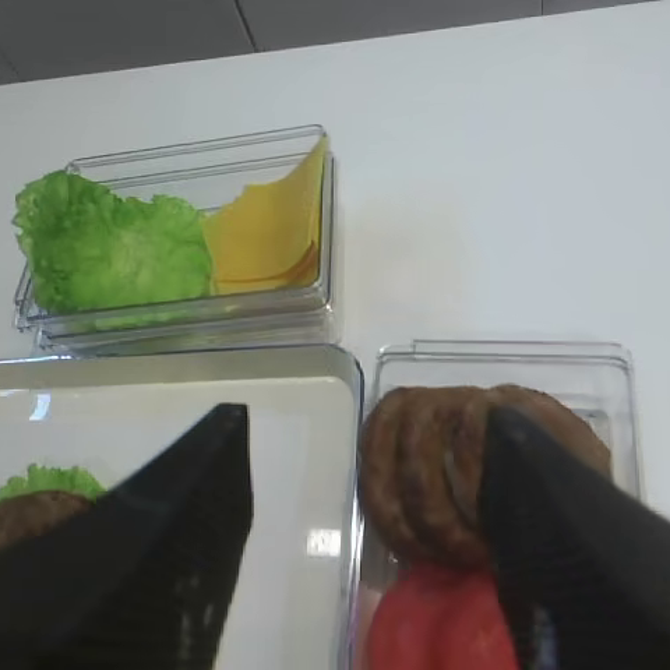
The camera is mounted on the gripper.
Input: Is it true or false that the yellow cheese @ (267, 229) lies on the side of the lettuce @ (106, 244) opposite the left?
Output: true
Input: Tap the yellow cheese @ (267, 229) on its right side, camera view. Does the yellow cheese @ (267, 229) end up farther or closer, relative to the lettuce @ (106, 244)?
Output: closer
